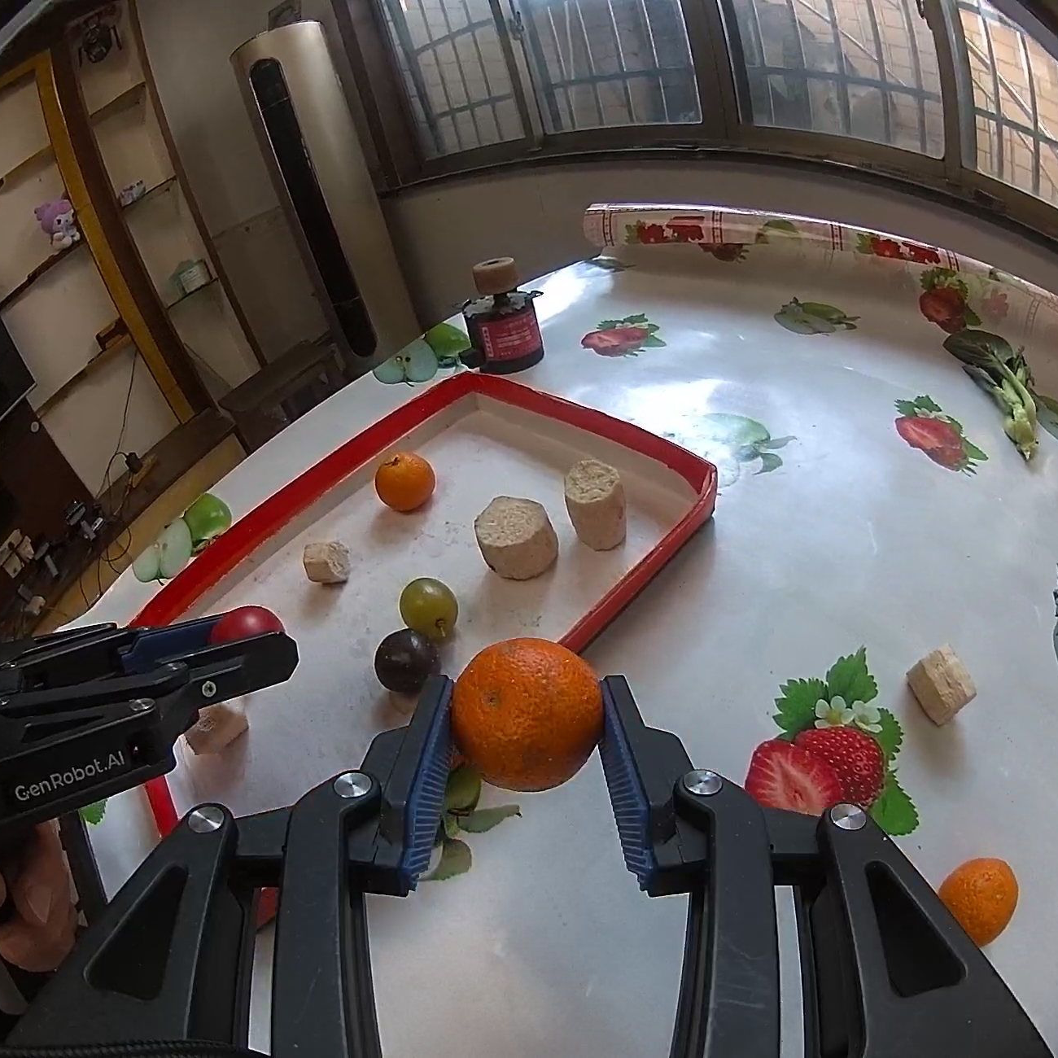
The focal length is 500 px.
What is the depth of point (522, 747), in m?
0.099
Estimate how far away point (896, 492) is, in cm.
22.4
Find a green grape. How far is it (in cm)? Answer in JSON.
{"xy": [430, 608], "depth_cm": 21.1}
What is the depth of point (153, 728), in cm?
9.5
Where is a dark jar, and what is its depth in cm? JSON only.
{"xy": [498, 317], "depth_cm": 35.1}
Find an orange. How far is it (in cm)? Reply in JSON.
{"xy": [525, 706], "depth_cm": 10.1}
